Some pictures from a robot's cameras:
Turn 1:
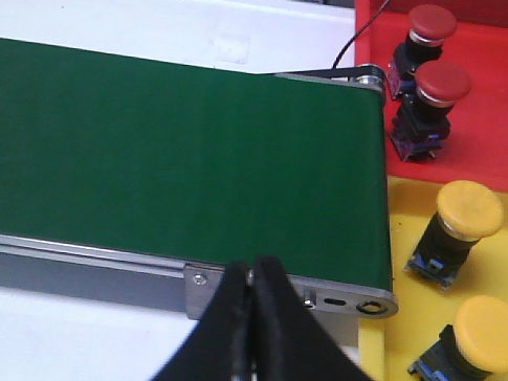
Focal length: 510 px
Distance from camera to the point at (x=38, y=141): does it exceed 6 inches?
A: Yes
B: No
A

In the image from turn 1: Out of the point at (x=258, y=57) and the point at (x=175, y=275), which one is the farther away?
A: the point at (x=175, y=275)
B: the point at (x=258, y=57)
B

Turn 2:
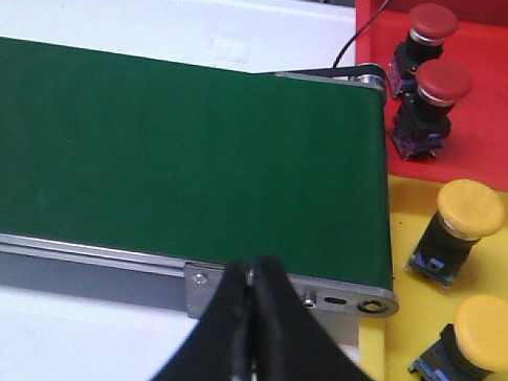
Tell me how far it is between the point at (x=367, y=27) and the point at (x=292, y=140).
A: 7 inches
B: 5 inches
A

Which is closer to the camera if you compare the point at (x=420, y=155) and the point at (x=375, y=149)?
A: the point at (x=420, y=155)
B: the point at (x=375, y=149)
B

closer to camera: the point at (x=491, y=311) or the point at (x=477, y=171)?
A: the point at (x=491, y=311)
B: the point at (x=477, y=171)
A

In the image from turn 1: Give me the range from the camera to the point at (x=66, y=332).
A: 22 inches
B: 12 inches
B

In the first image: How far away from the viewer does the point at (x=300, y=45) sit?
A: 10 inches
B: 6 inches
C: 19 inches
C

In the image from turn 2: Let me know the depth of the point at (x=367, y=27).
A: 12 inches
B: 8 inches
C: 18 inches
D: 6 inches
C

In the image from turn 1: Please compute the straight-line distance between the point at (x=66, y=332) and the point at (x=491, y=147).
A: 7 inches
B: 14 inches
B

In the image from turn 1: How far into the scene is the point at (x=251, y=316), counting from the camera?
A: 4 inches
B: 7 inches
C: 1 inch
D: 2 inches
A

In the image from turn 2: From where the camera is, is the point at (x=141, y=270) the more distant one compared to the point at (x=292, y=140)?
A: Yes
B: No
B

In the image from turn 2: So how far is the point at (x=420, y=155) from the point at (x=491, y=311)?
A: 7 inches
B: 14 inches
A

